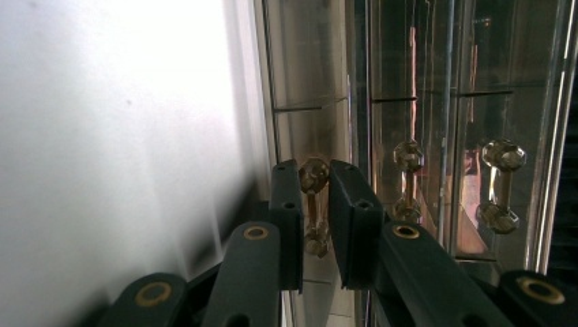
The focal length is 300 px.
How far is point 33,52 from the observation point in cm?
3.8

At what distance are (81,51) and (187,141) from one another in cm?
2.8

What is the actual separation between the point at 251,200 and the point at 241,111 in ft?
0.095

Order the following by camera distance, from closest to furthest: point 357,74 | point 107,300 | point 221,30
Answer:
point 107,300, point 221,30, point 357,74

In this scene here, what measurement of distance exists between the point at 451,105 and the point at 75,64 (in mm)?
119

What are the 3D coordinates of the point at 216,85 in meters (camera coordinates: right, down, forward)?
(-0.020, -0.021, 0.080)

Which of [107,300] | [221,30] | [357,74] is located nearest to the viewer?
[107,300]

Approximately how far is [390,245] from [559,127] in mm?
96

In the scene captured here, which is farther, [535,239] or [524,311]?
[535,239]

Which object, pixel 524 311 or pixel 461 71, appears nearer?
pixel 524 311

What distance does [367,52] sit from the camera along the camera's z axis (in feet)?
0.345

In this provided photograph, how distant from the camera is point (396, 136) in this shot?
0.110 meters

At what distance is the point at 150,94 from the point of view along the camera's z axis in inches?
2.28

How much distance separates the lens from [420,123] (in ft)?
0.360

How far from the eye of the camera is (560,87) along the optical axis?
0.106 meters

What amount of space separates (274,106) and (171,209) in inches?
2.00

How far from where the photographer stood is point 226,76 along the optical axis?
8.6cm

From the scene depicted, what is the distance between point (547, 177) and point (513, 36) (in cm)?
5.3

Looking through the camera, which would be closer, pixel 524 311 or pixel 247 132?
pixel 524 311

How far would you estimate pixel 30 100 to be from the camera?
0.038m

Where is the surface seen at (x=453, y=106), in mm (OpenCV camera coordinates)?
(64, -22, 115)

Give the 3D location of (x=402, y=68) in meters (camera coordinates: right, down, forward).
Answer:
(0.045, -0.038, 0.117)

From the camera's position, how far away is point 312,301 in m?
0.115
